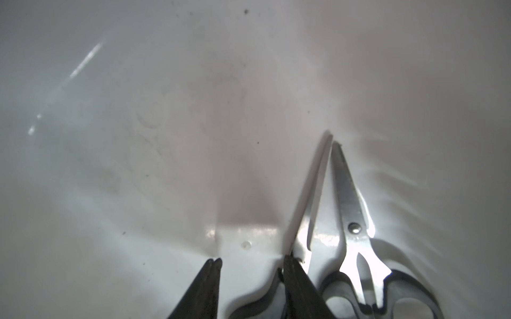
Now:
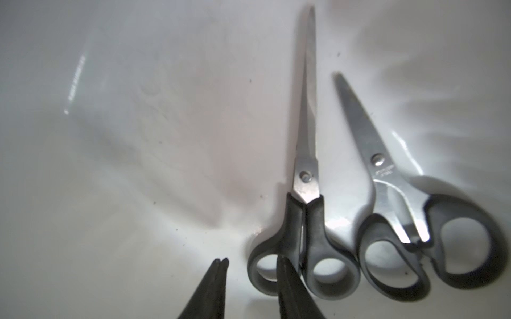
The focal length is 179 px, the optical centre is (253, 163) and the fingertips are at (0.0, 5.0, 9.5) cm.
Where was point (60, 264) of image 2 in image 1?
out of view
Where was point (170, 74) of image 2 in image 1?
[174, 113]
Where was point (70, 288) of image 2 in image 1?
out of view
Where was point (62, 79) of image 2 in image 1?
[48, 85]
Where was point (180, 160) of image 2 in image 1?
[165, 196]
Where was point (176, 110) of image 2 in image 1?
[172, 148]
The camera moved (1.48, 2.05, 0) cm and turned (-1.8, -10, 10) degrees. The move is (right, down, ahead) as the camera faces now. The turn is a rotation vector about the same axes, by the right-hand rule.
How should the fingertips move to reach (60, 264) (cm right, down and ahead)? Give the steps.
In image 1: out of view, so can't triangulate
Depth by eye ≈ 8.3 cm
Right of the camera ≈ -9.0 cm
Down from the camera ≈ 4.4 cm
From the fingertips = (right, down, depth) - fingertips = (-9.0, 4.4, 8.3) - (0.0, 5.0, 9.5) = (-9.0, -0.6, -1.2) cm
Between the fingers? no
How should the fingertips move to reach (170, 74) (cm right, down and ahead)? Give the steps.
In image 1: (174, 113)
Lens distortion: small
With the camera's turn undone = (174, 113) rotated by (1.8, 10, -10) degrees = (201, 121)
Parallax in y = 121 - 74 = 47 px
Pixels from centre = 121 - 163 = -42 px
Depth = (focal length · move down - pixels from centre · move ahead) / parallax = (179 · 2.05 - (-42) · 0) / 47 = (366.95 - 0) / 47 = 366.95 / 47 = 7.8 cm
Right of the camera ≈ -3.6 cm
Down from the camera ≈ -3.6 cm
From the fingertips = (right, down, depth) - fingertips = (-3.6, -3.6, 7.8) - (0.0, 5.0, 9.5) = (-3.6, -8.6, -1.7) cm
Between the fingers? no
